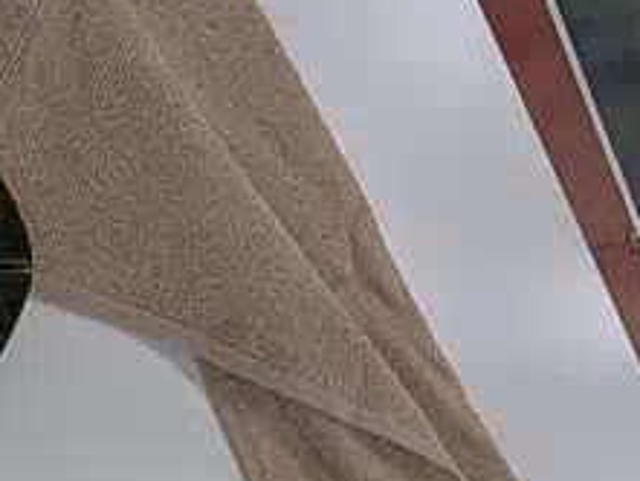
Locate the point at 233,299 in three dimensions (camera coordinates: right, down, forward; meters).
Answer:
(-0.035, 0.023, 0.243)

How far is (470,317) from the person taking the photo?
41.8 centimetres

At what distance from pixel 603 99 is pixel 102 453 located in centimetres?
347.2

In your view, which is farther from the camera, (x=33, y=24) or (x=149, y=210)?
(x=149, y=210)

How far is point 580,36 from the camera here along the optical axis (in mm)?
3154

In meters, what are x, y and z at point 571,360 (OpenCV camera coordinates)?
(0.197, 0.096, 0.522)

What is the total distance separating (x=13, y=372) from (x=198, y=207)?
0.287ft

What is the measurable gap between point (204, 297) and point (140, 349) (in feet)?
0.103

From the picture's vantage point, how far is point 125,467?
220 mm

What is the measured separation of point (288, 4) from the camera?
1.067 ft

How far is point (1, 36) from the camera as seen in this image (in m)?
0.183

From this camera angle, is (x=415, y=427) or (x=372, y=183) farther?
(x=372, y=183)

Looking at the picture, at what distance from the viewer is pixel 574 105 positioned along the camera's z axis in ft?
9.753

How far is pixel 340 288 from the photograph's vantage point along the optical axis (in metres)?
0.303

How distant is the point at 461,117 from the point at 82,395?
318 millimetres

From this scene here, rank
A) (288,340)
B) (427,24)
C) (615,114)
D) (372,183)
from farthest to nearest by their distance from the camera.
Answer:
1. (615,114)
2. (427,24)
3. (372,183)
4. (288,340)

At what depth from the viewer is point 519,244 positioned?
47.8 cm

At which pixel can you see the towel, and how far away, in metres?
(134, 183), 0.220 metres
